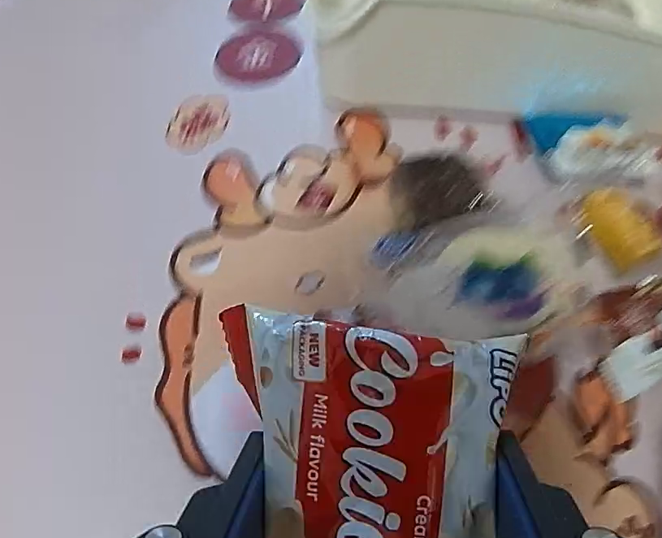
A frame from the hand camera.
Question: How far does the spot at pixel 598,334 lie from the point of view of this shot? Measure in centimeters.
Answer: 20.2

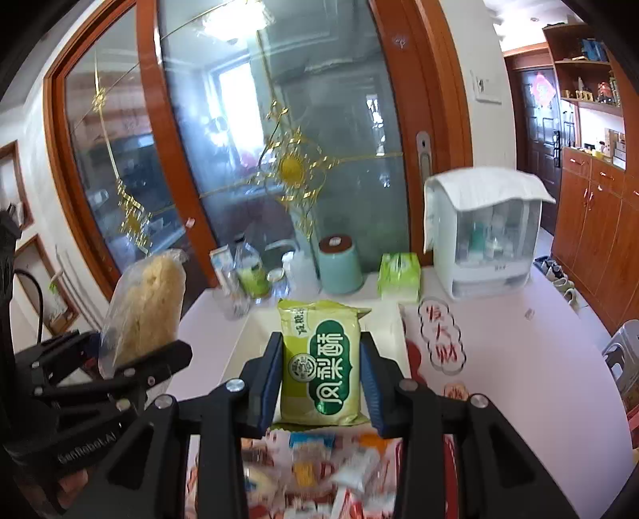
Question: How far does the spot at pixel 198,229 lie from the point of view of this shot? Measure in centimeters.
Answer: 69.7

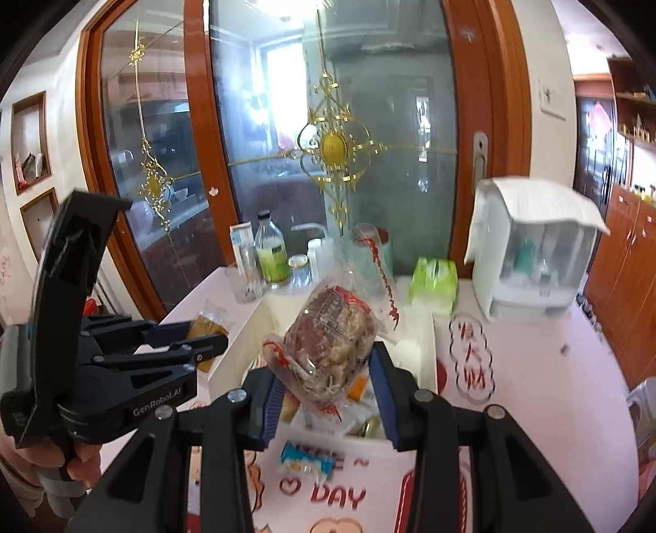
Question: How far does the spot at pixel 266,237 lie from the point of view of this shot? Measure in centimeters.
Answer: 60.3

